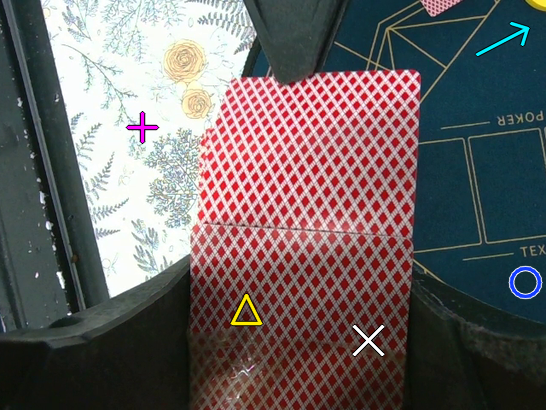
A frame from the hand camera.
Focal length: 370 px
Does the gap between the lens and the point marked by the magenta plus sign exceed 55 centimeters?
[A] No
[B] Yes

[A]

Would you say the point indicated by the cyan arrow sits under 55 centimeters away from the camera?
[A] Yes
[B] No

[A]

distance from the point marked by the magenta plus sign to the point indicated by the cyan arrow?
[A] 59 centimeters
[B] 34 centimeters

[B]

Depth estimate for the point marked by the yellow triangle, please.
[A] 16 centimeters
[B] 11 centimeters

[B]

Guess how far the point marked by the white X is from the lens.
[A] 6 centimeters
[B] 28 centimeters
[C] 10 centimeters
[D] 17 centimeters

[C]

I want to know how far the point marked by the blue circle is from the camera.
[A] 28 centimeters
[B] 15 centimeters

[A]

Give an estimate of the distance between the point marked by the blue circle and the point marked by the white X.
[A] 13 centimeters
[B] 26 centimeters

[B]

